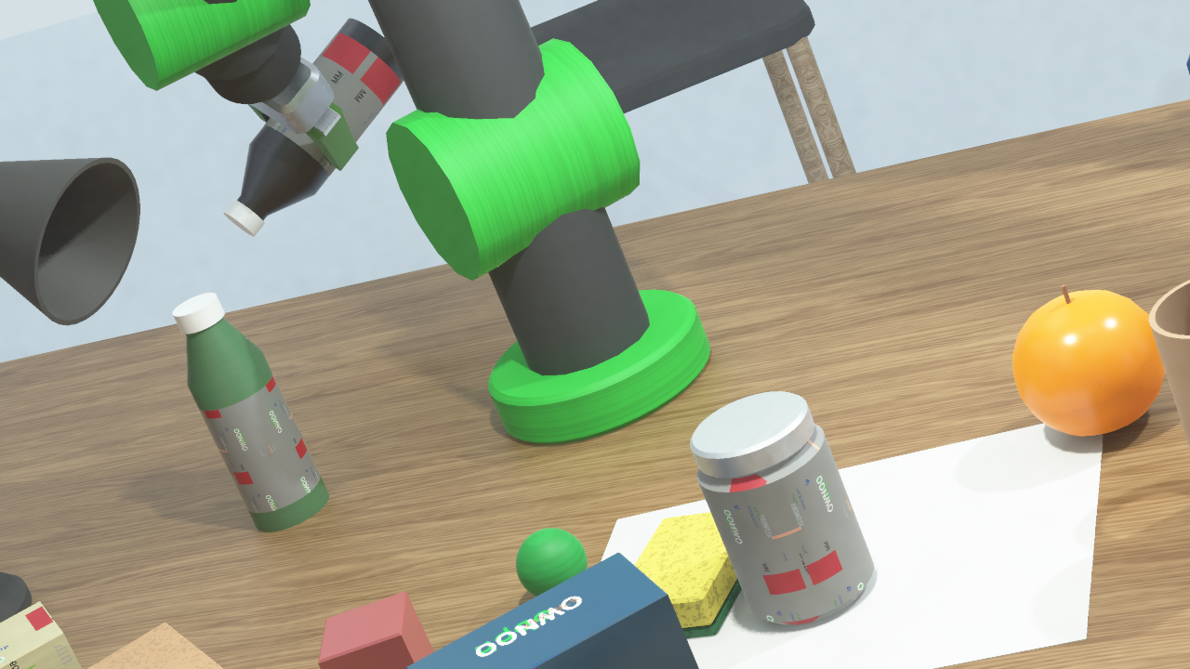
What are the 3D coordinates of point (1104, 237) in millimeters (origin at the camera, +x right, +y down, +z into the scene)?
(316, -60, 1591)

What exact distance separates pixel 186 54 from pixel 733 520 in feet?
2.08

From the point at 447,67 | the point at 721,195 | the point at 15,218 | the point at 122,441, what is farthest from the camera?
the point at 721,195

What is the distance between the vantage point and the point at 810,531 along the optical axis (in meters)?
1.28

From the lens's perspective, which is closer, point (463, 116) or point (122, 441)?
point (463, 116)

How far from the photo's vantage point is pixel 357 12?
5.81 m

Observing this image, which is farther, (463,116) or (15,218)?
(463,116)

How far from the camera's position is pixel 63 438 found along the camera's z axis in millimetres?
1968

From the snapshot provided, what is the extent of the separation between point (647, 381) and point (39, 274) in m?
0.38

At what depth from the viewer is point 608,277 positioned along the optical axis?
160.7cm

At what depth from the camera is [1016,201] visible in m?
1.69

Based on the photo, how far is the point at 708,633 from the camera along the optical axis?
4.352 feet

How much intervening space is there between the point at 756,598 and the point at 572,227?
35.9cm

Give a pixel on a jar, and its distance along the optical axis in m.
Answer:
(781,508), 1.271 m

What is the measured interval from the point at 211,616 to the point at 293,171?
49.0 centimetres

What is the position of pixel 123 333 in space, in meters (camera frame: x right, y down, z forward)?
(-0.799, -0.002, 4.347)

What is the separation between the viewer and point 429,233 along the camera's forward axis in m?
1.63

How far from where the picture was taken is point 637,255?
1.86m
